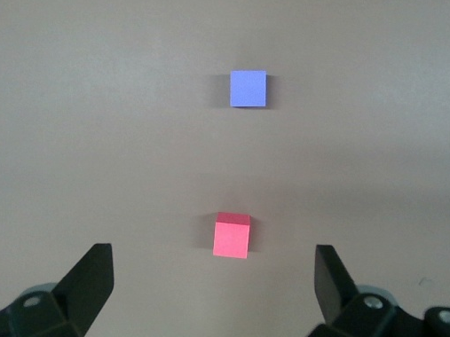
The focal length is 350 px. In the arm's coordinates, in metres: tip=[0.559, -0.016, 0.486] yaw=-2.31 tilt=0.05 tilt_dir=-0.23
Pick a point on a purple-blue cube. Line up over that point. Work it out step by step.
Purple-blue cube: pixel (247, 82)
Where the gripper would land: (237, 156)
Gap right in the image ≈ 0.020 m
Gap up in the image ≈ 0.132 m
Image right, in the arm's axes = (cos(yaw), sin(yaw)) = (cos(-2.31), sin(-2.31)) = (-0.674, -0.739)
Image up, in the arm's axes = (-sin(yaw), cos(yaw)) = (0.739, -0.674)
Move = gap right × image right + gap up × image up = 0.020 × (-0.674, -0.739) + 0.132 × (0.739, -0.674) = (0.084, -0.104) m
Target = tip + move = (0.559, -0.016) + (0.084, -0.104) = (0.643, -0.120) m
Distance to move = √(0.084² + (-0.104)²) = 0.134 m
Lined up to begin with (within 0.02 m)? 0.134 ≥ 0.02, so no
